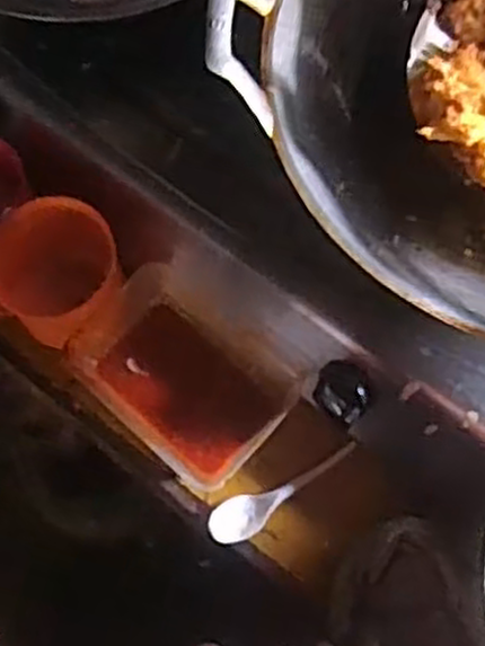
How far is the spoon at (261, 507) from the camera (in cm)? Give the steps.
Opposite edges: (206, 523), (355, 448)
True size across the line of sight ≈ 13.6 cm
Size in the image = √((355 − 206)² + (523 − 448)²) = 167 px
Focal length ≈ 850 px
Distance from the camera = focal length × true size ÷ size in the image = 850 × 13.6 ÷ 167 = 69.2 cm
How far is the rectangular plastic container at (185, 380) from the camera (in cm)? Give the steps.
Opposite edges: (97, 316), (256, 452)
True size across the line of sight ≈ 17.7 cm
Size in the image = √((256 − 97)² + (452 − 316)²) = 209 px
Distance from the camera = focal length × true size ÷ size in the image = 850 × 17.7 ÷ 209 = 72.0 cm
